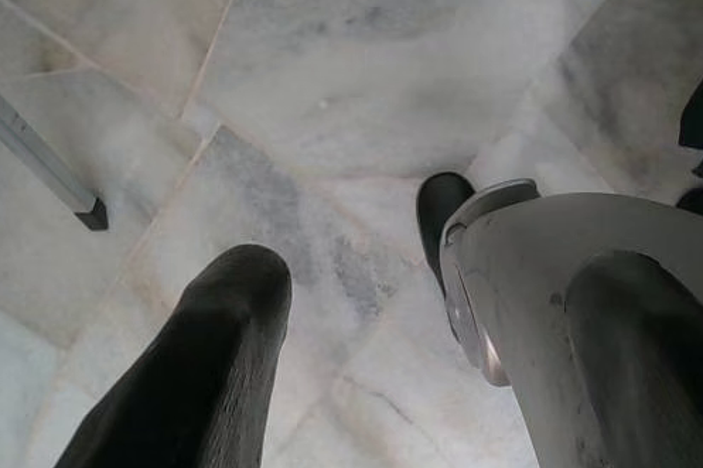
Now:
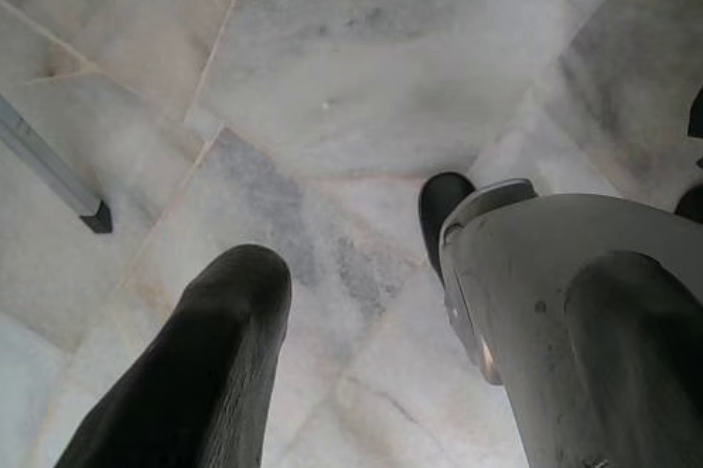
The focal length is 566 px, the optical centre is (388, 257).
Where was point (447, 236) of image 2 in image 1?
[449, 236]
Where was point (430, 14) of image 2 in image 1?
[430, 13]
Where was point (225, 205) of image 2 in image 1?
[222, 203]
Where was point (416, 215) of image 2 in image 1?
[414, 215]
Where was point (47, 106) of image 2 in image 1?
[43, 102]
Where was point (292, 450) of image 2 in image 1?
[287, 449]
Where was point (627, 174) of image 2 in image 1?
[625, 176]
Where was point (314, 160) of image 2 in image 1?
[312, 159]
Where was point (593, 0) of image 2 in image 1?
[593, 1]
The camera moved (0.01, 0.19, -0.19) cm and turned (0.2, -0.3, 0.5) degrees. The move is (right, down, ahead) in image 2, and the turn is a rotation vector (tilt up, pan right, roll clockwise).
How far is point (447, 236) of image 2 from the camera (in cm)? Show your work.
Match in image 1: (449, 236)
Lens distortion: small
With the camera's turn undone = (449, 236) rotated by (-0.2, 0.3, -0.5) degrees = (452, 237)
Disparity in x = 452 - 447 = 5 px, too small to triangulate
Depth ≈ 36.0 cm
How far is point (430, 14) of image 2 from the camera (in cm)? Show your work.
Match in image 1: (430, 13)
Lens distortion: small
With the camera's turn undone = (430, 13) rotated by (-0.2, 0.3, -0.5) degrees = (431, 15)
Disparity in x = 431 - 430 = 1 px, too small to triangulate
Depth ≈ 55.9 cm
